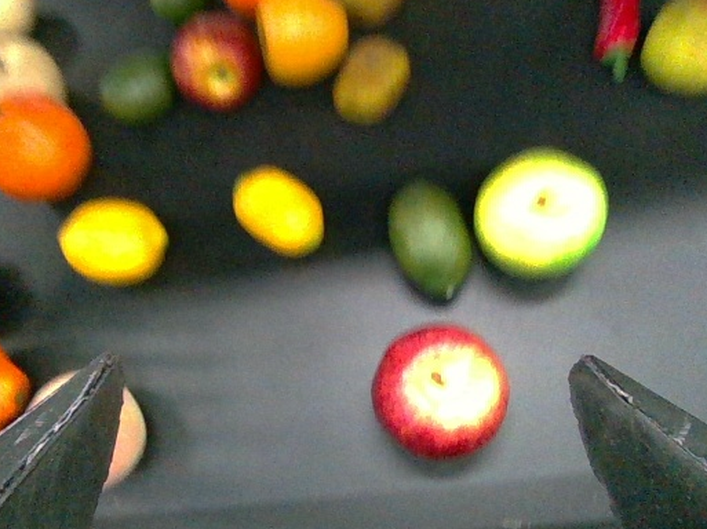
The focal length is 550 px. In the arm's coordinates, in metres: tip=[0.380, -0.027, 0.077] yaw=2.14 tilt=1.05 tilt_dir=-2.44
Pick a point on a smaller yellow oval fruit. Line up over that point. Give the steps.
Smaller yellow oval fruit: pixel (277, 210)
Spot straight below the gripper: (410, 507)
Offset right in the picture ≈ -0.080 m
Offset up in the picture ≈ 0.204 m
Picture right, in the arm's axes = (cos(yaw), sin(yaw)) = (cos(2.14), sin(2.14)) = (-0.539, 0.842)
Picture up, in the arm's axes = (-sin(yaw), cos(yaw)) = (-0.842, -0.539)
Move = offset right × picture right + offset up × picture up = -0.080 × (-0.539, 0.842) + 0.204 × (-0.842, -0.539) = (-0.129, -0.177) m
Target = tip + move = (0.380, -0.027) + (-0.129, -0.177) = (0.251, -0.204) m
Length of the move = √((-0.129)² + (-0.177)²) = 0.219 m
Lined up already (within 0.02 m)? 0.219 ≥ 0.02, so no
